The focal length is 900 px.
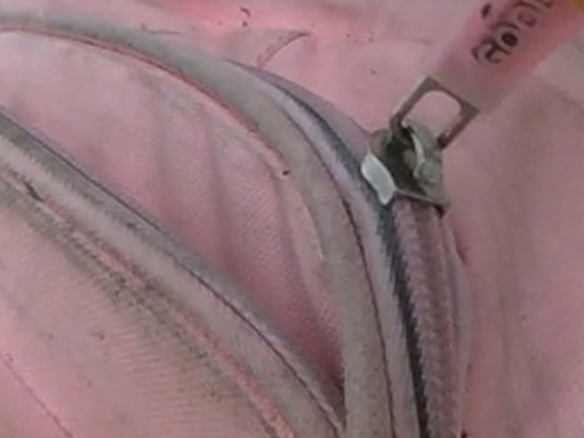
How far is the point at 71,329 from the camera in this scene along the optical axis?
0.13 meters

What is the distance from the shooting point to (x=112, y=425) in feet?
0.42

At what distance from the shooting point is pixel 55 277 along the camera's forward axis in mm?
136

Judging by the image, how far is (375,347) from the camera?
9.2 cm

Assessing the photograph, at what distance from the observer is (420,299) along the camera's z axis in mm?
96

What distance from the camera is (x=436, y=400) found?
90 mm

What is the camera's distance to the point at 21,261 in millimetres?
140

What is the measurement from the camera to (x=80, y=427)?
0.13m

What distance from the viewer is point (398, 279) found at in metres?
0.10
